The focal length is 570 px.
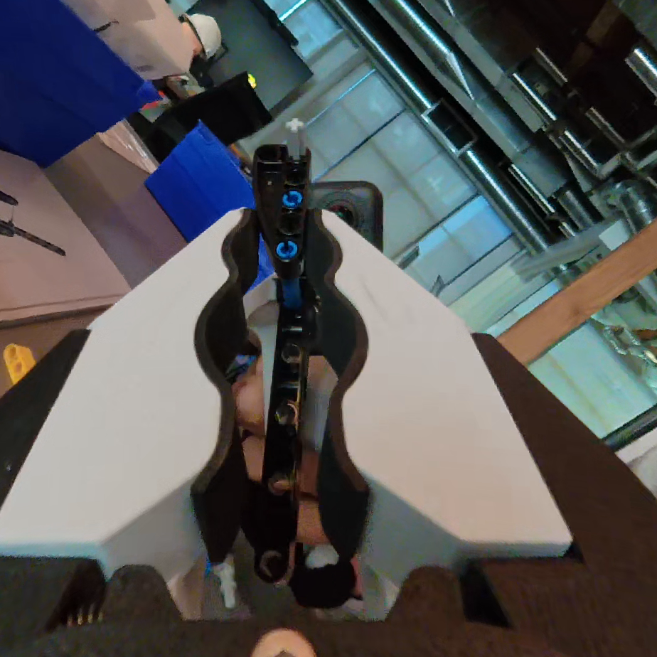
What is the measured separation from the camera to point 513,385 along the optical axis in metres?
0.088

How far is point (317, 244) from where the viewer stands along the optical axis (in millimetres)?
126

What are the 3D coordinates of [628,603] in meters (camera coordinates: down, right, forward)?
(0.027, 0.030, 0.064)

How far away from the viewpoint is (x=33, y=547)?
0.211 feet

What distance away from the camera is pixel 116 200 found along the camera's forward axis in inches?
20.35

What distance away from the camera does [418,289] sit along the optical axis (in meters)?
0.107

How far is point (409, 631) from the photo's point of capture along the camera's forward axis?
0.056m

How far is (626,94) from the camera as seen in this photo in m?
3.974

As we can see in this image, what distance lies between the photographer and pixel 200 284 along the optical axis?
0.344ft

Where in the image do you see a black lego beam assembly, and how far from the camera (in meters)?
(284, 370), 0.150 meters
